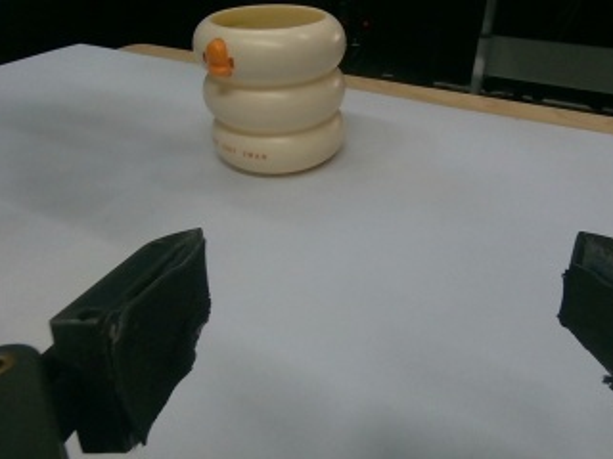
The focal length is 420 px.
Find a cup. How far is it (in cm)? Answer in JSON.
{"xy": [267, 46], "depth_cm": 24.7}
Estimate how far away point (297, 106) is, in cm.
27.3
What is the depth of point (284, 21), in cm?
30.8
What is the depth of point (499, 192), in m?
0.289
